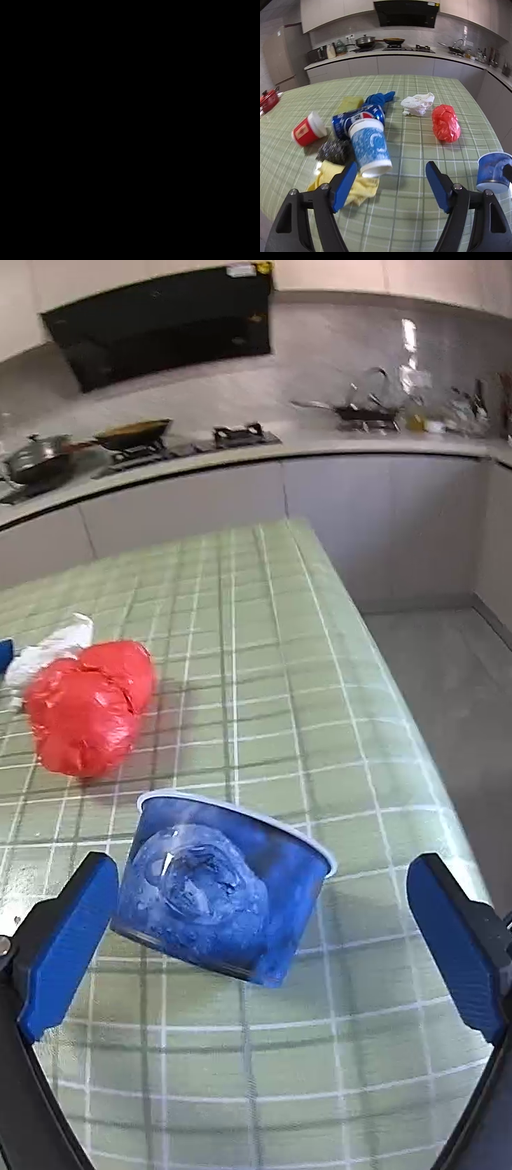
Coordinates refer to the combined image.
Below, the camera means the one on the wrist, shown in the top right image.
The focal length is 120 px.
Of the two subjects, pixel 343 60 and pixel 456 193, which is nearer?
pixel 456 193

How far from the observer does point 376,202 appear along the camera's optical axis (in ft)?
0.53

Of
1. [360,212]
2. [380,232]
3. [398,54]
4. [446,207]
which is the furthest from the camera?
[398,54]

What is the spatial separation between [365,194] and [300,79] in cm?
225.3

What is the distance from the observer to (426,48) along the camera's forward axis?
1390 millimetres

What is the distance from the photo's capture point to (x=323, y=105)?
0.38 metres

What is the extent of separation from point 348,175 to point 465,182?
0.20 m

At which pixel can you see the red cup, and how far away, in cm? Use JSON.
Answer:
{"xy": [308, 129], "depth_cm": 22.5}

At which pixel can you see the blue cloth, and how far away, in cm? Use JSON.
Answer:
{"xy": [381, 98], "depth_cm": 30.3}

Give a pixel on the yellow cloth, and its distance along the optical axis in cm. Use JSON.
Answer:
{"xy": [356, 189], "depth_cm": 16.0}

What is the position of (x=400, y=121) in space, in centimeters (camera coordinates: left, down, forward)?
(-3.7, -1.0, 29.2)

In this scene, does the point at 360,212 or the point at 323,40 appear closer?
the point at 360,212

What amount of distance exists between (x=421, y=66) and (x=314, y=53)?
1738 mm

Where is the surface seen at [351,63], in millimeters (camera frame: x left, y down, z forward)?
(496, -889, 1475)

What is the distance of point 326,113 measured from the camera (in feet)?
1.12

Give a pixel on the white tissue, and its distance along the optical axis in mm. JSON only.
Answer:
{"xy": [417, 106], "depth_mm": 287}

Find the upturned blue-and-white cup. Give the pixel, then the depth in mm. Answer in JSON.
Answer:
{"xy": [371, 144], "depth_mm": 178}

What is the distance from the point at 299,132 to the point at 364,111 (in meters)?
0.17

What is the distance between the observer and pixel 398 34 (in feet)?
4.93

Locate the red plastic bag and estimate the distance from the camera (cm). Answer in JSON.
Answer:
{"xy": [445, 124], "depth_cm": 21.4}

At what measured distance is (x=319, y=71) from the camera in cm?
158.8

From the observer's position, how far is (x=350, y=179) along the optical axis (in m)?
0.10

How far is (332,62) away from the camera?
1478mm
